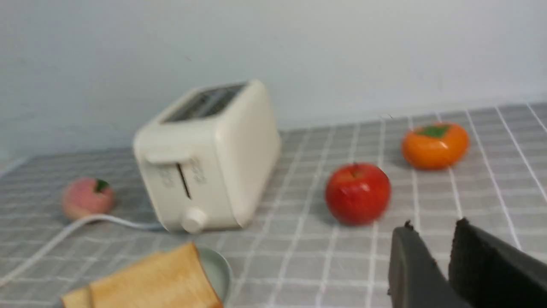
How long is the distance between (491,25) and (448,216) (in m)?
0.397

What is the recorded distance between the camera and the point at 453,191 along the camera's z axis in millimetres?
513

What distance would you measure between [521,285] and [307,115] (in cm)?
76.9

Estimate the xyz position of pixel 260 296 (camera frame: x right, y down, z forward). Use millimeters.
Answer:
(-24, 146, 419)

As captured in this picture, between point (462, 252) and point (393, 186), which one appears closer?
point (462, 252)

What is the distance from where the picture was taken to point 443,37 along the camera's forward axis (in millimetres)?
701

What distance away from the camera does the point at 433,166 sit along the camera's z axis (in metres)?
0.549

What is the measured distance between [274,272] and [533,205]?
312mm

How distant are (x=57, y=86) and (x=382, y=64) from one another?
781 mm

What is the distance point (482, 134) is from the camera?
0.630m

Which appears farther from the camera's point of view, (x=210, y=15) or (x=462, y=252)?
(x=210, y=15)

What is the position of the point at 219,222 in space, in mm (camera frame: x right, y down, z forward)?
(-82, 81, 513)

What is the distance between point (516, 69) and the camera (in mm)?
697

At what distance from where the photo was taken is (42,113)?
1018mm

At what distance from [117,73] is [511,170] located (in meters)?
0.821

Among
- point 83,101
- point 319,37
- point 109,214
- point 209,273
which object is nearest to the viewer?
point 209,273

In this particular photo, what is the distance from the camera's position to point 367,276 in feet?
1.353

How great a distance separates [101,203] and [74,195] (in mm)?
41

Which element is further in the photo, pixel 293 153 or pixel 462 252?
pixel 293 153

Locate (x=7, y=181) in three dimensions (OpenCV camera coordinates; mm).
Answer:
(-675, 51, 957)

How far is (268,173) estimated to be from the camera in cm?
60.3

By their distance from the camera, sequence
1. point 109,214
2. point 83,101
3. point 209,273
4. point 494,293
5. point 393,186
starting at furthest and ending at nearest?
point 83,101 > point 109,214 > point 393,186 > point 209,273 > point 494,293

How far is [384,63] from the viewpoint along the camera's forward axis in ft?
2.459
